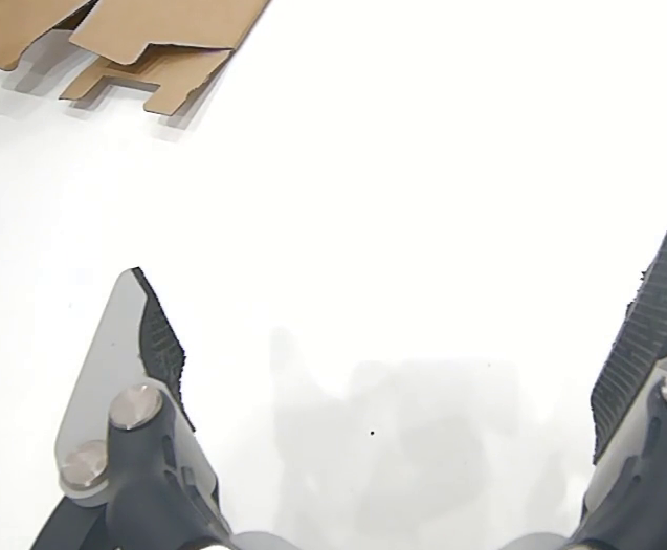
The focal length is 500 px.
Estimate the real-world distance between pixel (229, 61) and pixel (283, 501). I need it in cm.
22.5
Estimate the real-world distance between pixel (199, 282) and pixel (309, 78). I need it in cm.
12.2
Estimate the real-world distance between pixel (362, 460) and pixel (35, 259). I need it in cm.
18.2
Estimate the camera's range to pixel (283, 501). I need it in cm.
19.3
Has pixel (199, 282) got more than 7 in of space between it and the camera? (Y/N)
Y
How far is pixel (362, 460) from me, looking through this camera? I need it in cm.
19.1
